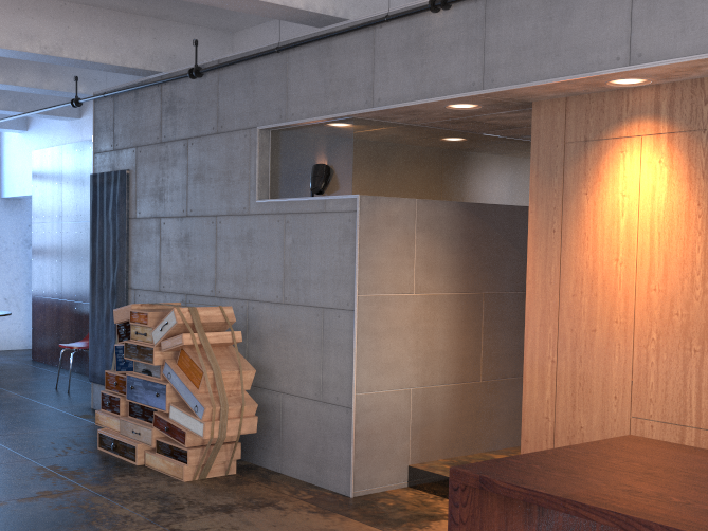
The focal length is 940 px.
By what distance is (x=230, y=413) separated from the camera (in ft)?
22.6

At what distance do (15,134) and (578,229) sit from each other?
36.7 feet

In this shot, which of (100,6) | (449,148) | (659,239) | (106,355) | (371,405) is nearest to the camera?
(659,239)

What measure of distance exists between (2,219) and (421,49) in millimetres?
10962

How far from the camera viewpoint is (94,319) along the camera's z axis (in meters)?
9.80

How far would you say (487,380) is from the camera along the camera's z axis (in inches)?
294

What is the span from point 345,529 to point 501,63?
9.81 feet

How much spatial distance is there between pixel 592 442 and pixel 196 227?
16.5ft

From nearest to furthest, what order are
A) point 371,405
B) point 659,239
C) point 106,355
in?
point 659,239 < point 371,405 < point 106,355

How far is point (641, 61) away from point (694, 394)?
1.80 metres

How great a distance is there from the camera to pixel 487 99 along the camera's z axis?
19.6ft

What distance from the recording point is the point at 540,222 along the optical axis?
5955 millimetres

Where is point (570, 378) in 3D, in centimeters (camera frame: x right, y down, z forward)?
(133, 69, 576)

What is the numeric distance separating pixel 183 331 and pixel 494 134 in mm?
2963

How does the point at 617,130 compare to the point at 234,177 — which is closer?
the point at 617,130

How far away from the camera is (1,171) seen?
593 inches

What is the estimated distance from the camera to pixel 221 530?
5.73m

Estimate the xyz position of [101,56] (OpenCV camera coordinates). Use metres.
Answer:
(-2.37, -1.96, 8.80)

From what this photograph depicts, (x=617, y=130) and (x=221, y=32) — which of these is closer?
(x=617, y=130)

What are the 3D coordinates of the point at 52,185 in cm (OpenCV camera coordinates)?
(-433, -114, 1336)

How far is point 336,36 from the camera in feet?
21.7

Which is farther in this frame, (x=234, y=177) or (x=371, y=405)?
(x=234, y=177)

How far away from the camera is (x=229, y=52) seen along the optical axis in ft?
31.8
